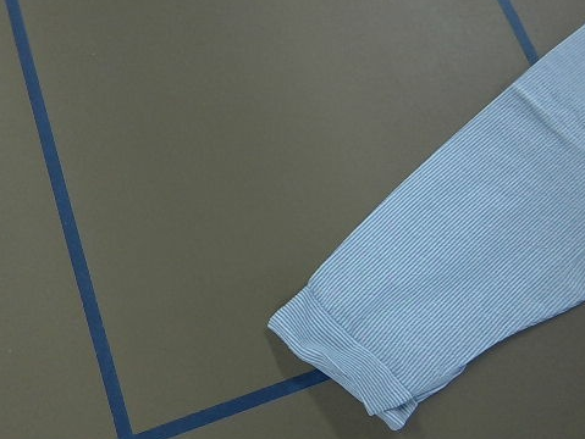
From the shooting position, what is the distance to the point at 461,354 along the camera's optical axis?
1.323 feet

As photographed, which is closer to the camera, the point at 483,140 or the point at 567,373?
the point at 567,373

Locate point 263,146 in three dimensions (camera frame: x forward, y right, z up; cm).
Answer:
(44.2, -2.3, 5.7)

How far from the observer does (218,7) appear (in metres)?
0.47

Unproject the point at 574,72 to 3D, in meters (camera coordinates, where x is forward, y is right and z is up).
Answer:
(0.481, 0.237, 0.124)

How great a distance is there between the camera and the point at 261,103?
0.45m

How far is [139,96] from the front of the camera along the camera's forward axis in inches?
17.52

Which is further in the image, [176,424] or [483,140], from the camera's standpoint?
[483,140]

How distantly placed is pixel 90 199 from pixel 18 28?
15.8cm

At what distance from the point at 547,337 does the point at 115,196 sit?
336mm

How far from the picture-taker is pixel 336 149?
447 mm

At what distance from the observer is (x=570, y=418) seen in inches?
15.99

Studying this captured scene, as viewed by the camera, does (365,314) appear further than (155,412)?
Yes

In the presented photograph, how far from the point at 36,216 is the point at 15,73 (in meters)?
0.12

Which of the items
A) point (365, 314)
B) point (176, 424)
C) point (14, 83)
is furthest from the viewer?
point (14, 83)

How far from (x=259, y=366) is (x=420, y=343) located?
11.5cm

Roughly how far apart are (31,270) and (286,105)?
0.747ft

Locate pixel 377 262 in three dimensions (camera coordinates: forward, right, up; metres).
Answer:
(0.420, 0.063, -0.032)

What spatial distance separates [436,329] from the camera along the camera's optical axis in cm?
40.9

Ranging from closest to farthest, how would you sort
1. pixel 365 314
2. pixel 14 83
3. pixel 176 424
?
pixel 176 424 → pixel 365 314 → pixel 14 83

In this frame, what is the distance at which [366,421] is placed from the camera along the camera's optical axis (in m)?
0.39

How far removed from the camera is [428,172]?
446 millimetres

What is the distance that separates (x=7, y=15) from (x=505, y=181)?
0.42m
